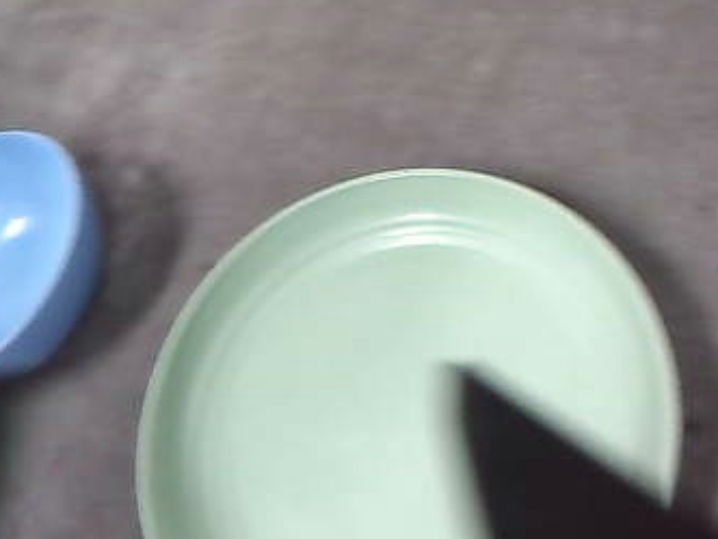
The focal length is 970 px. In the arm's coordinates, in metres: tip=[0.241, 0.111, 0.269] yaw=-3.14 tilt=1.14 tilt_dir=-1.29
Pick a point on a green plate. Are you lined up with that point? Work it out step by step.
Green plate: pixel (316, 533)
Spot straight below the gripper: below the image
Error right in the image ≈ -0.097 m
Error up in the image ≈ 0.069 m
Image right, in the arm's axes = (cos(yaw), sin(yaw)) = (cos(-3.14), sin(-3.14)) = (-1.000, -0.002)
Image up, in the arm's axes = (-sin(yaw), cos(yaw)) = (0.002, -1.000)
Move = error right × image right + error up × image up = -0.097 × (-1.000, -0.002) + 0.069 × (0.002, -1.000) = (0.097, -0.069) m
Target = tip + move = (0.241, 0.111) + (0.097, -0.069) = (0.338, 0.042) m
Length of the move = √(0.097² + (-0.069)²) = 0.119 m
Lined up (within 0.02 m)? 0.119 ≥ 0.02, so no
